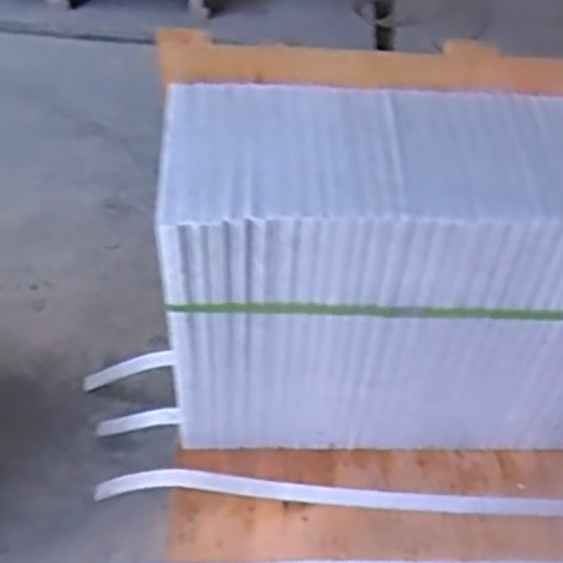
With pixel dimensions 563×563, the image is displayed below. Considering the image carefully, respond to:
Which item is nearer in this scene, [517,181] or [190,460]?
[517,181]

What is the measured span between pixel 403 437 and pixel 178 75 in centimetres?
81.3

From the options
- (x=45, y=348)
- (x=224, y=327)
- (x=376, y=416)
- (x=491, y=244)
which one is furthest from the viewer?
(x=45, y=348)

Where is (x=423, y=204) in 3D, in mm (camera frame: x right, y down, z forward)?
(204, -107, 1164)

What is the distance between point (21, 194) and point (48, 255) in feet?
0.864

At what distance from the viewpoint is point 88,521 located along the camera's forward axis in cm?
157.8

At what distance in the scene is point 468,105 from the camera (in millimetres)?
1341

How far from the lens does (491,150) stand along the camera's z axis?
4.114 ft

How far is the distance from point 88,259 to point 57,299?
161mm

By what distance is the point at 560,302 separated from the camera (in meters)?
1.295

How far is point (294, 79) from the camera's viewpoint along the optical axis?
138.9cm

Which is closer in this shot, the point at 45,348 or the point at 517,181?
the point at 517,181

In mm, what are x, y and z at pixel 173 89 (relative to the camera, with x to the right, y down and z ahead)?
(-168, -296, 1341)

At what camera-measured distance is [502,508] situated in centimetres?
148.5

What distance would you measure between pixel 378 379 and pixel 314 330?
0.198 metres

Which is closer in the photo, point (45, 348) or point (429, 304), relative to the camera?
point (429, 304)

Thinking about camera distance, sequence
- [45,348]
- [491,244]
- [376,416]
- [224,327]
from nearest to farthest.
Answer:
[491,244] < [224,327] < [376,416] < [45,348]

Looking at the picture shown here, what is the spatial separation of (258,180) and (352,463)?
65.4 cm

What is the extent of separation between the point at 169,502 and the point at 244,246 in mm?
598

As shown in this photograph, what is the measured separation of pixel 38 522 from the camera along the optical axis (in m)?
1.580

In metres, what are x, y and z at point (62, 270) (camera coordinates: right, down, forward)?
(-0.557, -0.019, 2.132)

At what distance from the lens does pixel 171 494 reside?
1.497 metres

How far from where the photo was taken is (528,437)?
5.188 ft
